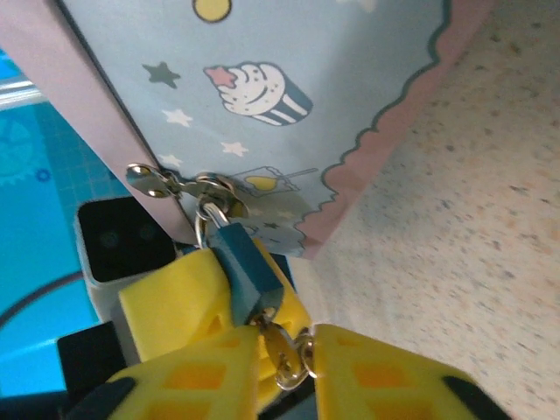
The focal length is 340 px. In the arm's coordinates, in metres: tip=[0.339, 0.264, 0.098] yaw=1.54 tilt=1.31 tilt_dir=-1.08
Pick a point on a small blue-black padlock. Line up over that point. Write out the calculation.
Small blue-black padlock: at (257, 290)
Going straight down, the gripper lands at: (286, 340)
Offset right in the picture: about -0.009 m
Offset up in the picture: about 0.017 m
Picture right, in the arm's axes = (cos(yaw), sin(yaw)) = (cos(1.54), sin(1.54)) = (0.031, 1.000)
Picture up, in the arm's axes = (-sin(yaw), cos(yaw)) = (-1.000, 0.031)
Move = offset right * picture right + offset up * picture up = -0.009 * (0.031, 1.000) + 0.017 * (-1.000, 0.031) = (-0.017, -0.008) m
Goal = tip + move = (0.339, 0.264) + (-0.017, -0.008) = (0.322, 0.256) m
Distance to move = sqrt((-0.017)^2 + (-0.008)^2) = 0.019 m
Lined up before the move (within 0.02 m)? 0.019 < 0.02, so yes
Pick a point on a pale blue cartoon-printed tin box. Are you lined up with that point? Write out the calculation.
Pale blue cartoon-printed tin box: at (257, 92)
Going straight down, the gripper lands at: (286, 340)
Offset right in the picture: about -0.034 m
Offset up in the picture: about 0.054 m
Picture right, in the arm's axes = (cos(yaw), sin(yaw)) = (cos(1.54), sin(1.54)) = (0.031, 1.000)
Picture up, in the arm's axes = (-sin(yaw), cos(yaw)) = (-1.000, 0.031)
Move = offset right * picture right + offset up * picture up = -0.034 * (0.031, 1.000) + 0.054 * (-1.000, 0.031) = (-0.055, -0.032) m
Goal = tip + move = (0.339, 0.264) + (-0.055, -0.032) = (0.284, 0.232) m
Distance to move = sqrt((-0.055)^2 + (-0.032)^2) = 0.064 m
Lined up (within 0.02 m)? 0.064 >= 0.02, so no
